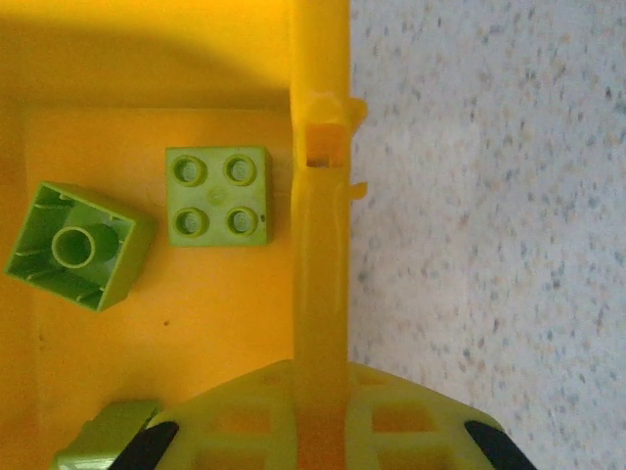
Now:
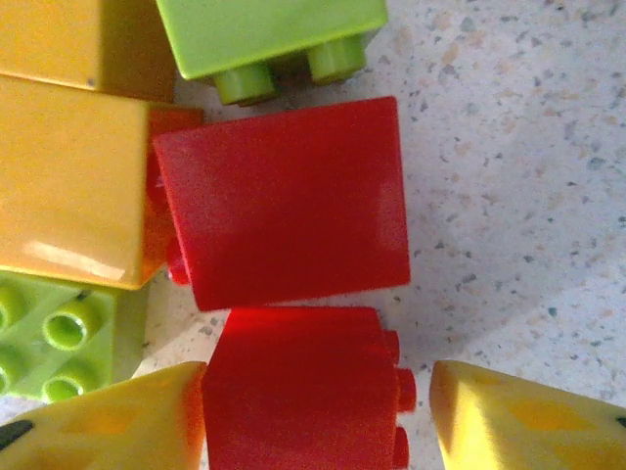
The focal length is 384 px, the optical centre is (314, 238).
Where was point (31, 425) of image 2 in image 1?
on the gripper
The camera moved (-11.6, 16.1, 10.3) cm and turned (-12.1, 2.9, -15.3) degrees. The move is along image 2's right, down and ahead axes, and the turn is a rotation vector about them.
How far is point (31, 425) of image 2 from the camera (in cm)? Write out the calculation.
In image 1: it moves with the camera, so can't triangulate
Depth by eye: about 6.2 cm
